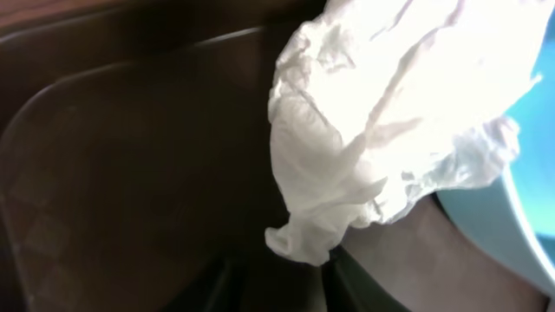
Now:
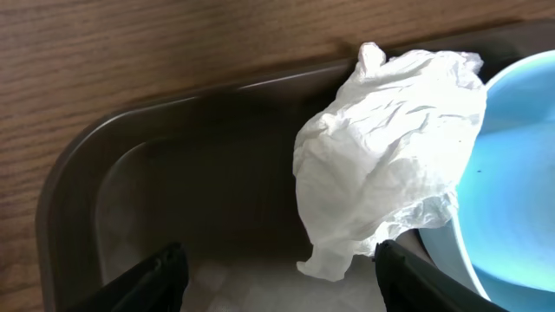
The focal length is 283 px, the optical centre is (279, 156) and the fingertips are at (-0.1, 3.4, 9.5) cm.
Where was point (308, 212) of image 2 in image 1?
[286, 169]
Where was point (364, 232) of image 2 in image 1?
[368, 191]
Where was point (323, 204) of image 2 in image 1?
[307, 157]
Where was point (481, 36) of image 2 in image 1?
out of view
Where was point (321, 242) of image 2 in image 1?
[302, 209]
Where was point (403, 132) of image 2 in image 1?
[422, 34]
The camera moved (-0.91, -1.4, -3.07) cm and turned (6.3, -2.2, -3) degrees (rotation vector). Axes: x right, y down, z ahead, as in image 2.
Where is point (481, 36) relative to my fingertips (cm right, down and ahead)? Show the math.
In image 1: out of view, so can't triangulate
Depth by eye ≈ 15.5 cm
Right of the camera ≈ 11.3 cm
Down from the camera ≈ -6.7 cm
From the fingertips = (right, down, depth) − fingertips = (11.3, -6.7, 15.5) − (-0.1, 3.4, 9.5) = (11.4, -10.1, 6.0) cm
Would closing now pinch that exact spot? no
